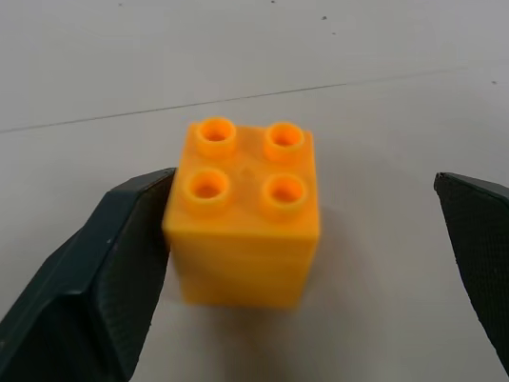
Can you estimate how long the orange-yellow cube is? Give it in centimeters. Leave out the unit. 4.8
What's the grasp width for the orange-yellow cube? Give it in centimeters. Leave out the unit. 3.3
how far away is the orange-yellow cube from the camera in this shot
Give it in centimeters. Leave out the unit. 8.1
